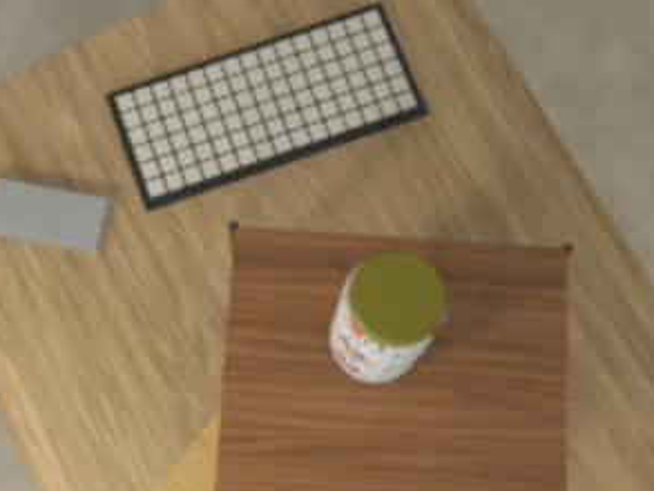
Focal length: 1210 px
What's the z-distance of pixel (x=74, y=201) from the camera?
1.165 m
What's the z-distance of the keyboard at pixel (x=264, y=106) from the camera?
1.213 m
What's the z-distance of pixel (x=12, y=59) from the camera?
1.958 m
